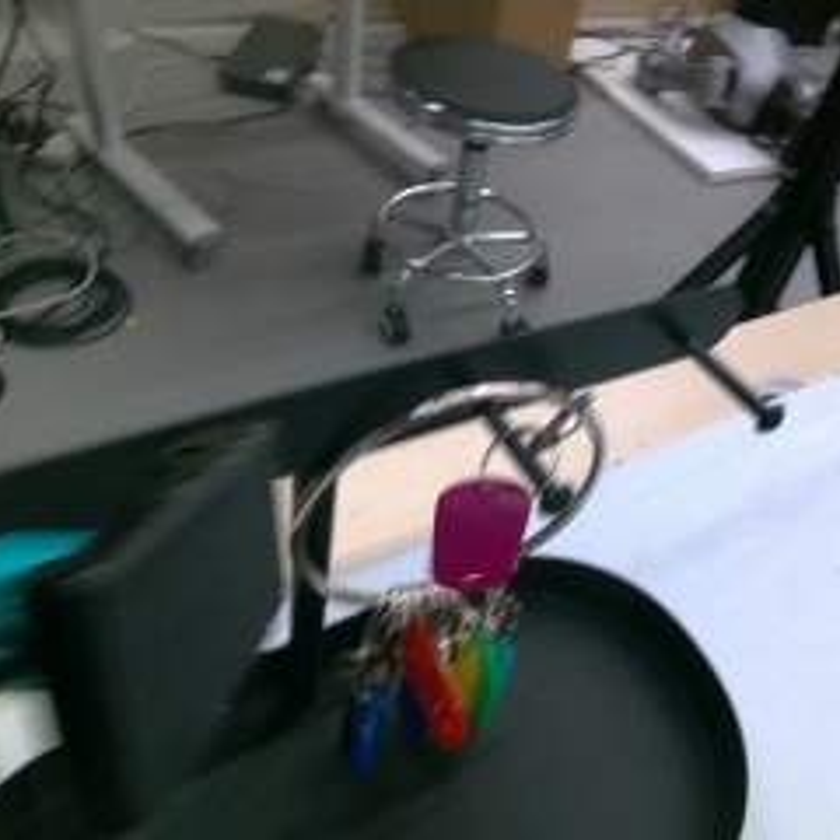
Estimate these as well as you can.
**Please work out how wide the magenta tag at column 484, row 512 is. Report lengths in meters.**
About 0.019 m.

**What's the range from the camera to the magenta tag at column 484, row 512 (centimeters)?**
Somewhere near 16.7 cm.

